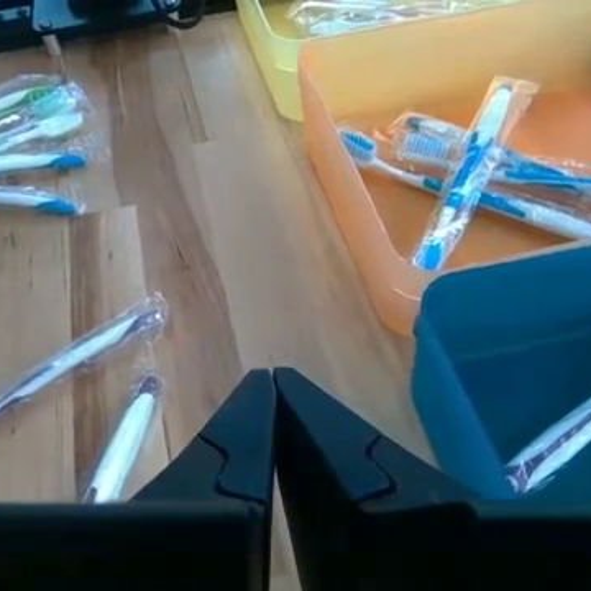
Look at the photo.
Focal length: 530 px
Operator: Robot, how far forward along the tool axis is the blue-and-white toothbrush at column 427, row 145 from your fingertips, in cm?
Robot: 24.9 cm
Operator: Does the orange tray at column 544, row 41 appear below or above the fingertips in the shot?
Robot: above
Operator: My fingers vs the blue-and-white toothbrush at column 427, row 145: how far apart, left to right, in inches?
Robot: 4.5 in to the right
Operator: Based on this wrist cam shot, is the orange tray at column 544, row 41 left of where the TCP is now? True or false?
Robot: false
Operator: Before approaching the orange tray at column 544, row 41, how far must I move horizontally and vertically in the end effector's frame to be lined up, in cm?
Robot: 20.0 cm to the right, then 9.1 cm up
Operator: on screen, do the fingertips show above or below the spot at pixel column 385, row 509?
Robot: above
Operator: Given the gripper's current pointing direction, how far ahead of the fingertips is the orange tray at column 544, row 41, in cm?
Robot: 29.5 cm
